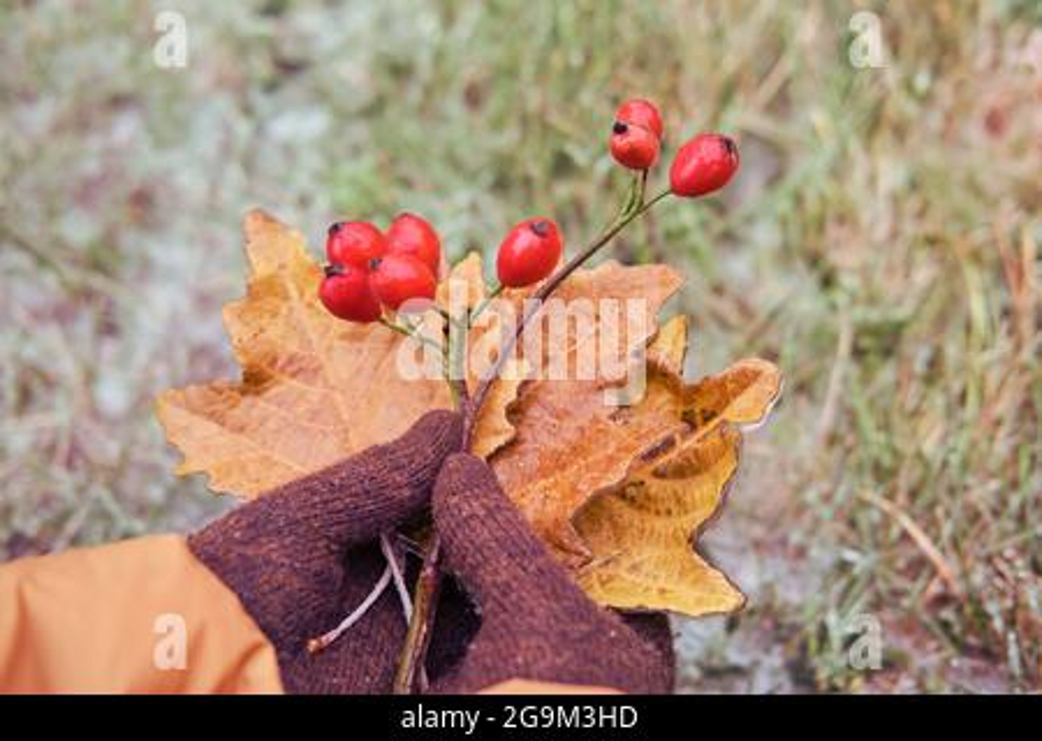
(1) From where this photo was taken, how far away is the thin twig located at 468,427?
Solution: 25.4 inches.
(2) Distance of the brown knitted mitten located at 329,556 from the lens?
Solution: 24.4 inches.
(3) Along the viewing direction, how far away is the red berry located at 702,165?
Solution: 23.6 inches.
